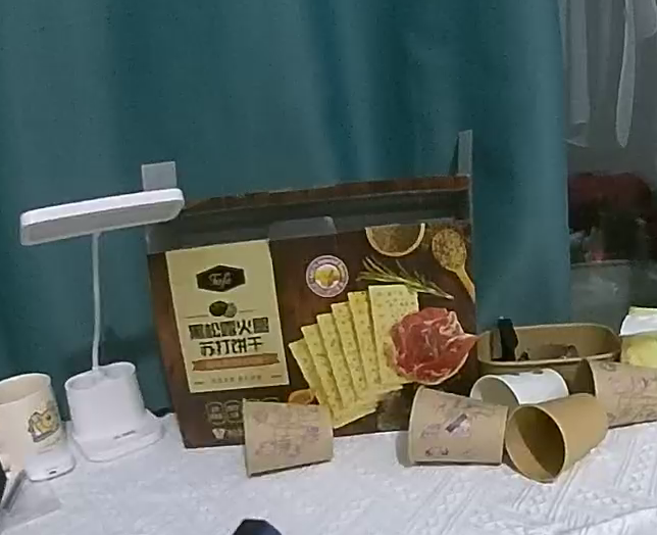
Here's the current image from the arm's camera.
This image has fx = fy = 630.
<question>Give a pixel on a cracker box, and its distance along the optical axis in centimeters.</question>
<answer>[316, 326], 63.7 cm</answer>
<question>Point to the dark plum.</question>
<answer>The camera can't see the dark plum from here.</answer>
